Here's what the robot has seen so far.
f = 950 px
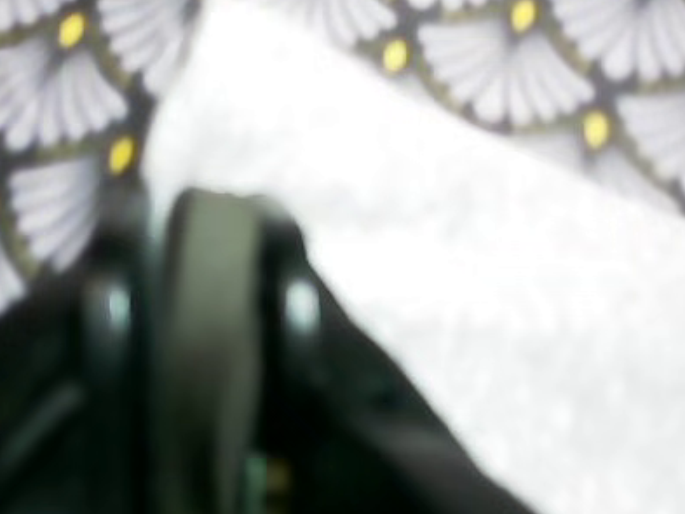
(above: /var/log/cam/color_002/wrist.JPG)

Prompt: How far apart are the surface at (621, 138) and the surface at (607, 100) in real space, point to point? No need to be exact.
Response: ~8 mm

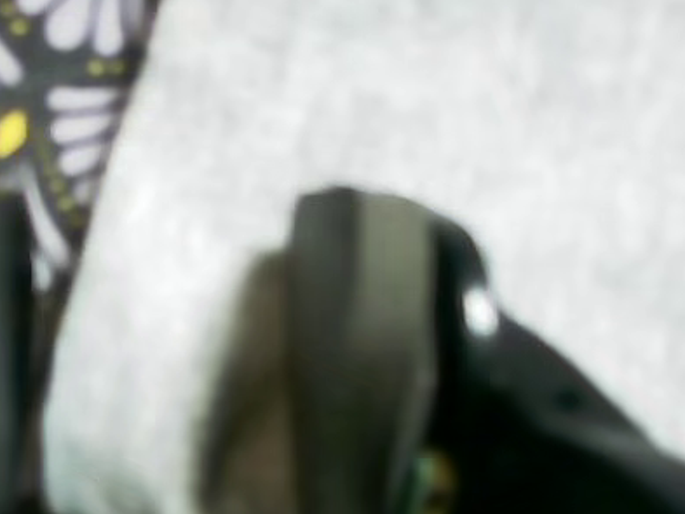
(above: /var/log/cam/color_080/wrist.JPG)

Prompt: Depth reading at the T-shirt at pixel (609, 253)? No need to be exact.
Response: ~138 mm

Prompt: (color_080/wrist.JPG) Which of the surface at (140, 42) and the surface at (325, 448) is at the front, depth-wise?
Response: the surface at (325, 448)

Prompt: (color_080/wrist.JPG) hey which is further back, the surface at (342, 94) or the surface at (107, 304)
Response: the surface at (342, 94)

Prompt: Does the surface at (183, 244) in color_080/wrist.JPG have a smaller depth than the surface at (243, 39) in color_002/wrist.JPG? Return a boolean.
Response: true

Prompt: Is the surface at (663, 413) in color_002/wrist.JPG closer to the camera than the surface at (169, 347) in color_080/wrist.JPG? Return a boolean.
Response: false

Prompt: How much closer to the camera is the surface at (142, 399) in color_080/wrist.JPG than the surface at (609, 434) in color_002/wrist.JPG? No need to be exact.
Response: 47 mm

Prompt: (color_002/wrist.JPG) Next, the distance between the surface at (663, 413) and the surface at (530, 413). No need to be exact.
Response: ~21 mm

